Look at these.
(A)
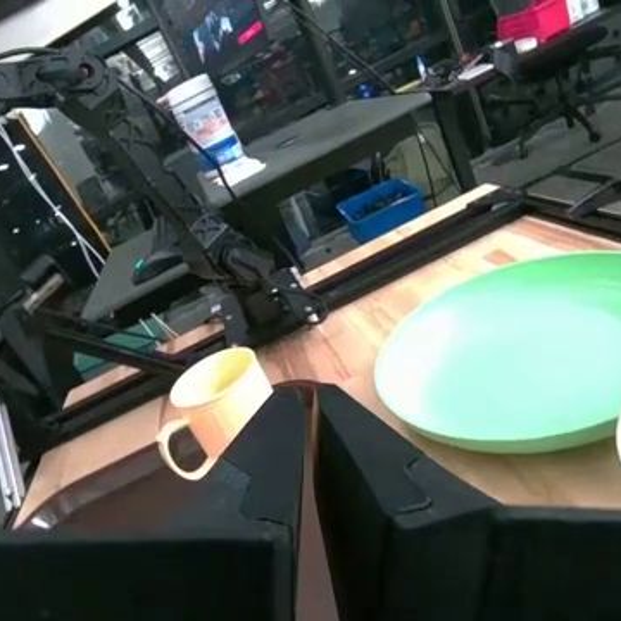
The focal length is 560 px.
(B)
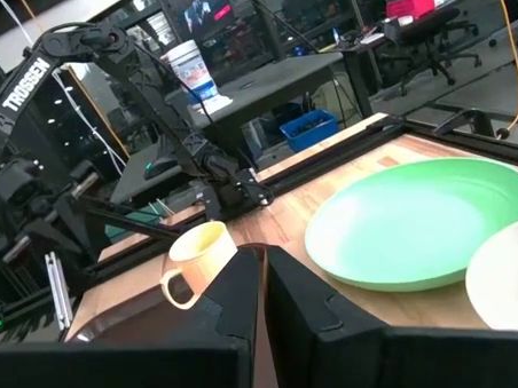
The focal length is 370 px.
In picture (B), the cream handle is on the left.
